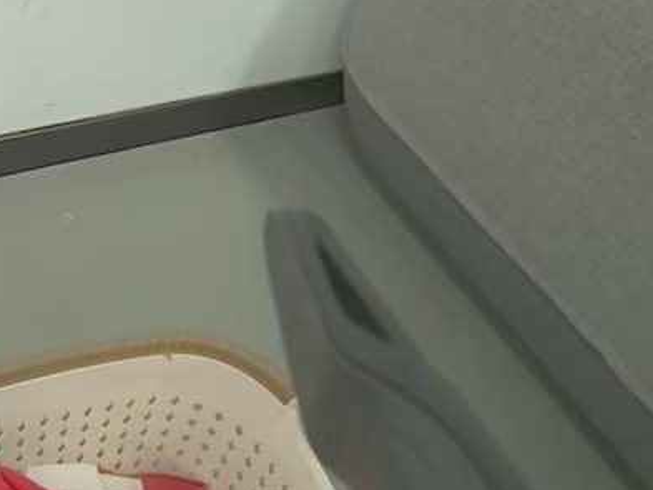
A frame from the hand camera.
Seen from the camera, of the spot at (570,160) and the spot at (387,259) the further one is the spot at (387,259).
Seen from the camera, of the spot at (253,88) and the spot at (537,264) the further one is the spot at (253,88).
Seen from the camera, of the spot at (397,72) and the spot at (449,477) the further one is the spot at (397,72).
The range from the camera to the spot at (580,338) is 58 cm.
